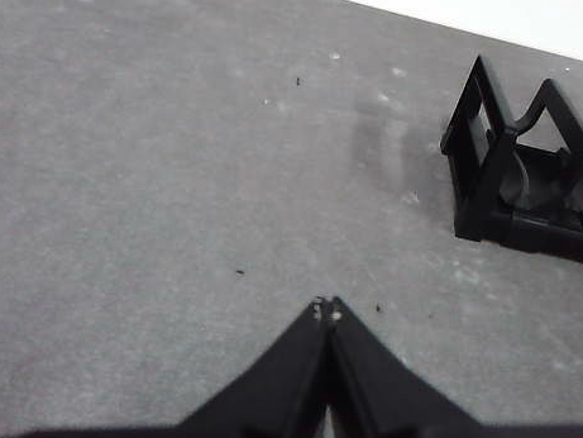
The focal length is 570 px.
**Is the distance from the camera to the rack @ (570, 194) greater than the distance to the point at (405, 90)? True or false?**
False

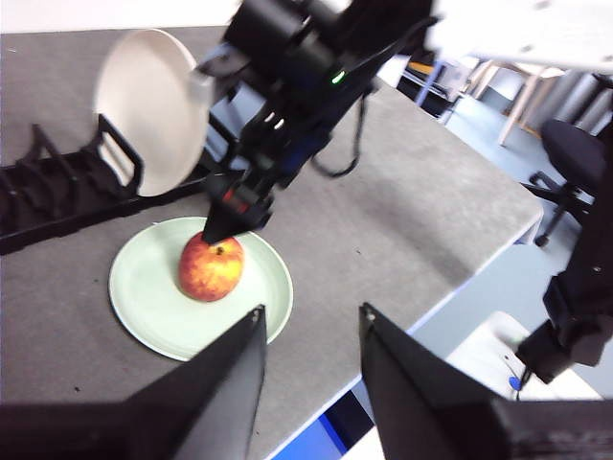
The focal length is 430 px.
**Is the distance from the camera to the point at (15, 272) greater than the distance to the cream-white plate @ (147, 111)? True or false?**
False

